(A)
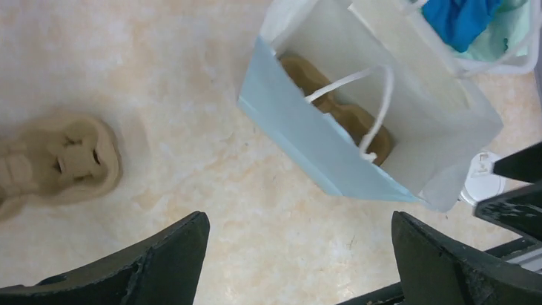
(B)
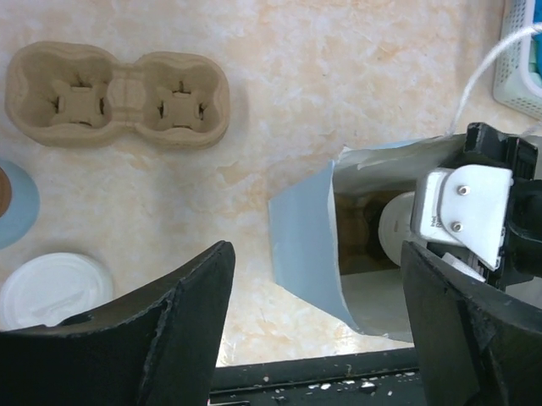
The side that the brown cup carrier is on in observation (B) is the left.
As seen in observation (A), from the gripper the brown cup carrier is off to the left.
